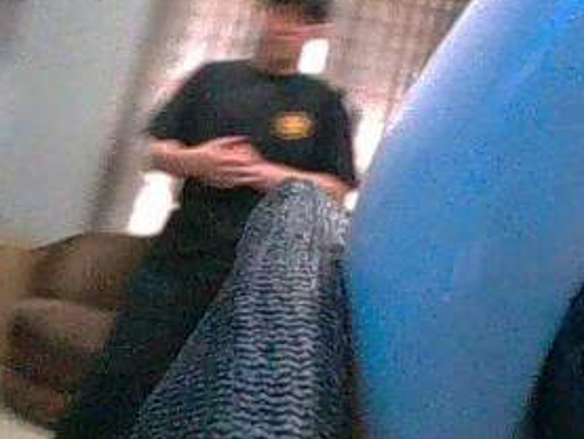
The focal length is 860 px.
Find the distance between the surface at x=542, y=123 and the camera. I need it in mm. 66
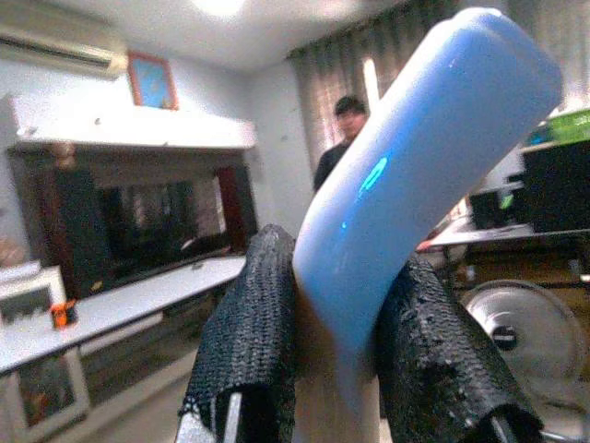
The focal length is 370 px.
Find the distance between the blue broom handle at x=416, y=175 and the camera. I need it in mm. 68
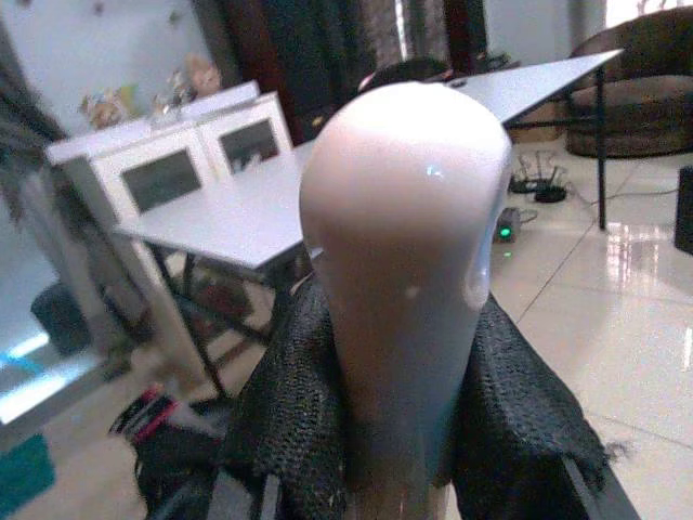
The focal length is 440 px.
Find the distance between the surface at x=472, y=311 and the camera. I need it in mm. 57
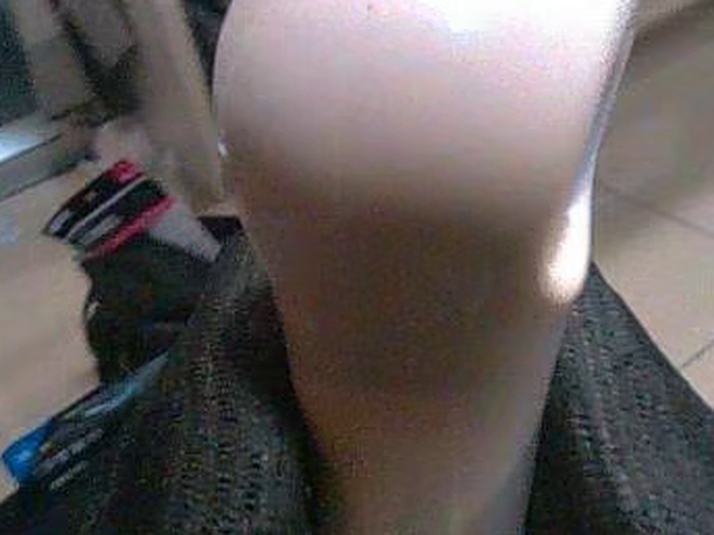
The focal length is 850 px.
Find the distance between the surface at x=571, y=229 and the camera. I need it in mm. 58
